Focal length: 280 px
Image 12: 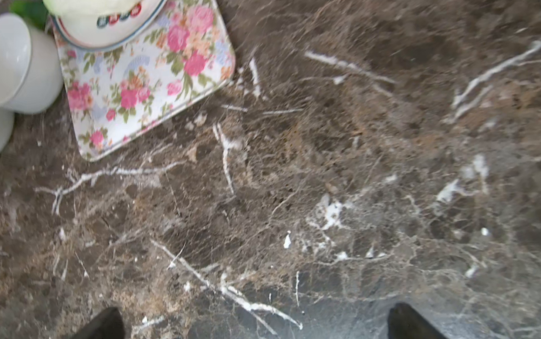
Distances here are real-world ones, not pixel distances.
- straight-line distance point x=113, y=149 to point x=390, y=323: 32.7 cm.
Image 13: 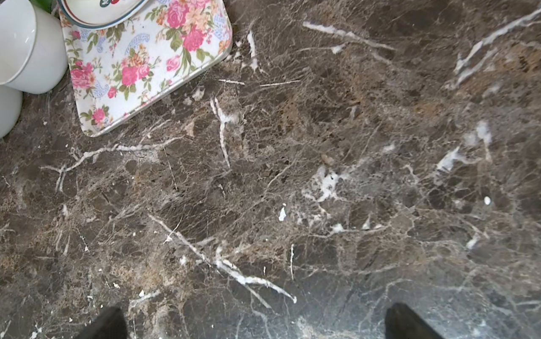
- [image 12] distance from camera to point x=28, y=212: 35.8 cm.
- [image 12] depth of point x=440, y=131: 23.6 cm.
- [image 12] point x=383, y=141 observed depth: 24.7 cm.
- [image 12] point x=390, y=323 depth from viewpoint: 9.9 cm.
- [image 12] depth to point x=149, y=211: 30.6 cm.
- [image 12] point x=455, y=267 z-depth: 22.7 cm.
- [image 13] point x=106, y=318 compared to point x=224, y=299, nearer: Point x=106, y=318.
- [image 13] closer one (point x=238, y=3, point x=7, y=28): Point x=238, y=3.
